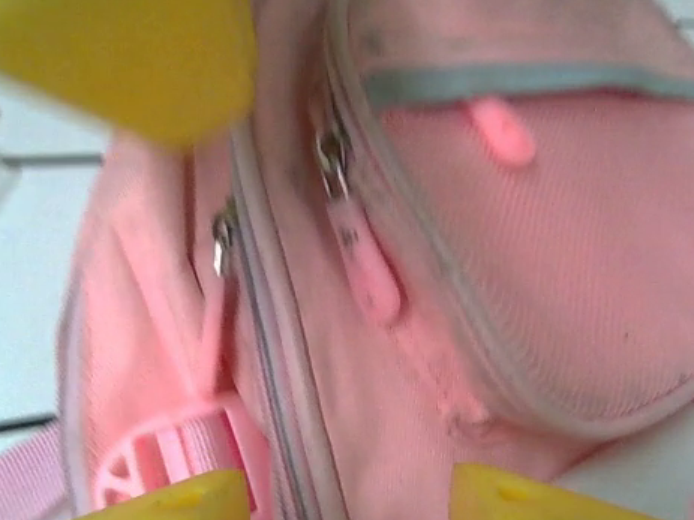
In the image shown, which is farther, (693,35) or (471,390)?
(693,35)

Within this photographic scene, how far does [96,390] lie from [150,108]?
3.73 inches

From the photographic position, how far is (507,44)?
180mm

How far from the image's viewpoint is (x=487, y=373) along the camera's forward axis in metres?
0.13

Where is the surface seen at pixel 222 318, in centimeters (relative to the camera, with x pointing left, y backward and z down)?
(3.0, -14.0, 1.4)

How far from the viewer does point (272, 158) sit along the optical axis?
5.58 inches

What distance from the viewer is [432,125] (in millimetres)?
154

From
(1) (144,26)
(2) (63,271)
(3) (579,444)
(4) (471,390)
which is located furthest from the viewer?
(2) (63,271)

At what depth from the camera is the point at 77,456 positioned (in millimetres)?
138

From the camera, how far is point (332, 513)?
0.392ft

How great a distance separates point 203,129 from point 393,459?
86 millimetres

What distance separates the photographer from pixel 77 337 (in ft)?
0.49

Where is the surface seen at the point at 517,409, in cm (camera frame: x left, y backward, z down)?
(-3.9, -13.4, 3.4)

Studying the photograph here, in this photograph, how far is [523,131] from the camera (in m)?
0.17

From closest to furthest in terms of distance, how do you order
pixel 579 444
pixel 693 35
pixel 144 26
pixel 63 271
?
1. pixel 144 26
2. pixel 579 444
3. pixel 63 271
4. pixel 693 35

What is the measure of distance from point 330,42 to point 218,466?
4.11 inches

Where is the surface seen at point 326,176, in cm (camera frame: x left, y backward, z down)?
(0.5, -14.4, -2.0)

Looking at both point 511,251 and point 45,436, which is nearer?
point 511,251

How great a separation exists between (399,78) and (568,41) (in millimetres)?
83

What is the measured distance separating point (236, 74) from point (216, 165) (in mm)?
76

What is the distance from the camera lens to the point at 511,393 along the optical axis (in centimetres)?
13.3

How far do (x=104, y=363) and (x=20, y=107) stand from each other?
13.9 centimetres

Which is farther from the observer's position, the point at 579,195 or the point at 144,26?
the point at 579,195
